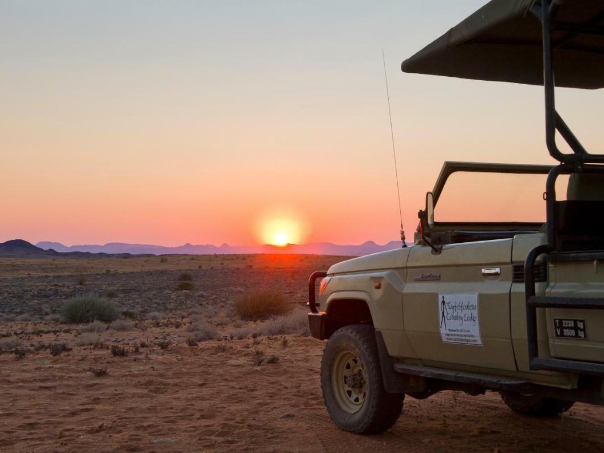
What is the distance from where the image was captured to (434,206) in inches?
227

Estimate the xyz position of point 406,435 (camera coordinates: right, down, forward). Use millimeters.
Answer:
(938, 1882, 6293)

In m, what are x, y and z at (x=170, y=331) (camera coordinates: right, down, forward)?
(-3.35, 2.68, 17.79)

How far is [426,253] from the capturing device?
5.41m

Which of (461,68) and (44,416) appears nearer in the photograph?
(461,68)

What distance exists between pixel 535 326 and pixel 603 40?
8.30ft

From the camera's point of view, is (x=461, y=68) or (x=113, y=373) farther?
(x=113, y=373)

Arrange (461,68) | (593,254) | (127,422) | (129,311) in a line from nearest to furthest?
(593,254) < (461,68) < (127,422) < (129,311)

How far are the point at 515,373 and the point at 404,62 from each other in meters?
2.67

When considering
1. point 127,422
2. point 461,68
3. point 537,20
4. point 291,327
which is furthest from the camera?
point 291,327

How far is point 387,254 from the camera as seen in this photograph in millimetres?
5947

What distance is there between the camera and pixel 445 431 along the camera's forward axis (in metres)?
6.50

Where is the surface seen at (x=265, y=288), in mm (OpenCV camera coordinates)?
(-1872, 3192, 35757)

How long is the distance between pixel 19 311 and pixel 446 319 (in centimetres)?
2369

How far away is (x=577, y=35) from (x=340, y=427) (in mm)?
3853

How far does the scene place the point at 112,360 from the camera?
11.3 meters

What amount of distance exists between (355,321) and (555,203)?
293 cm

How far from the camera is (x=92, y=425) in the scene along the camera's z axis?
6.82 meters

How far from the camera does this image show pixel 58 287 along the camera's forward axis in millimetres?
40490

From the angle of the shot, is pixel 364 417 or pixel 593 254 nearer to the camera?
pixel 593 254

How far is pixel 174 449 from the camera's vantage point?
5.89 meters

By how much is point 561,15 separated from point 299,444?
3966mm

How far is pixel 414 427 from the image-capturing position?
666 cm
